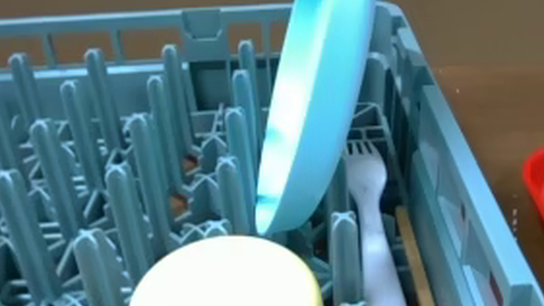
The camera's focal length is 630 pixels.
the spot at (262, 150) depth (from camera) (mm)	413
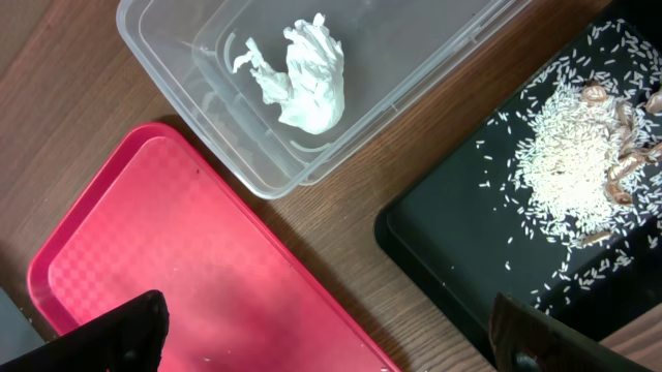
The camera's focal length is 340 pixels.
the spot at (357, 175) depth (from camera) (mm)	322
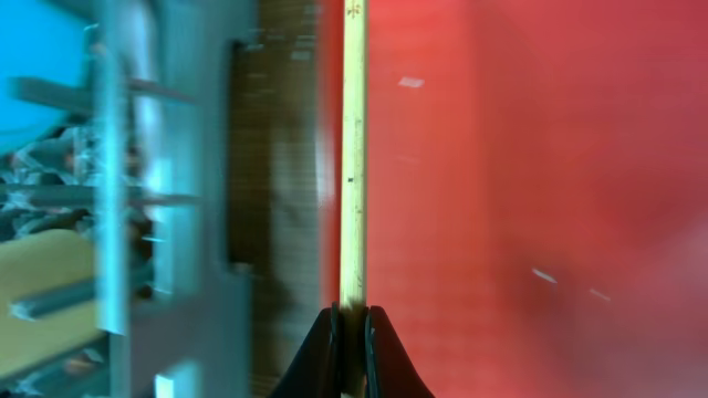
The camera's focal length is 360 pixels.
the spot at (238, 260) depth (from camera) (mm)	246
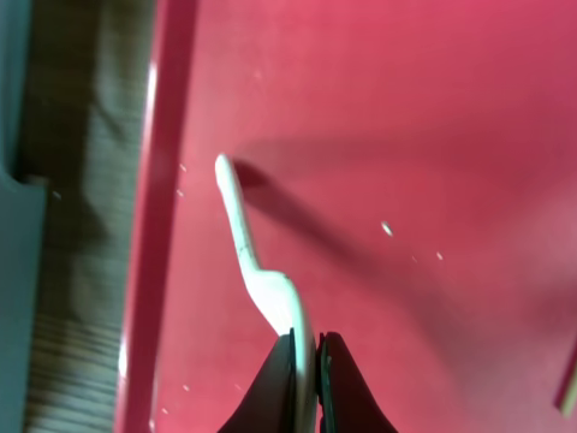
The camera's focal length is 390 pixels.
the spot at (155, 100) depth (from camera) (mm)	200
